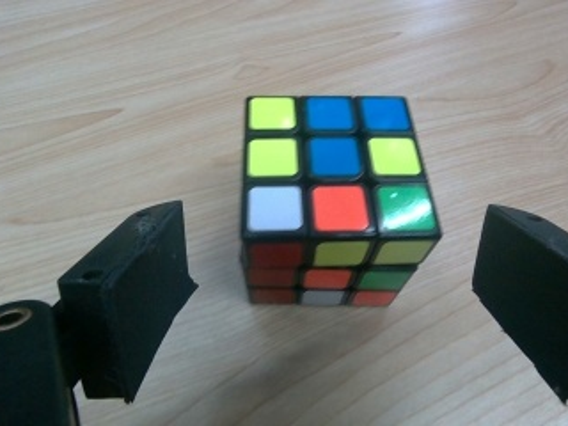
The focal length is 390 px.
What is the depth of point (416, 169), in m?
0.118
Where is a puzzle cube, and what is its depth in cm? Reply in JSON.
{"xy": [341, 233], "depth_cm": 10.6}
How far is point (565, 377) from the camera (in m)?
0.070
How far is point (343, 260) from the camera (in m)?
0.117
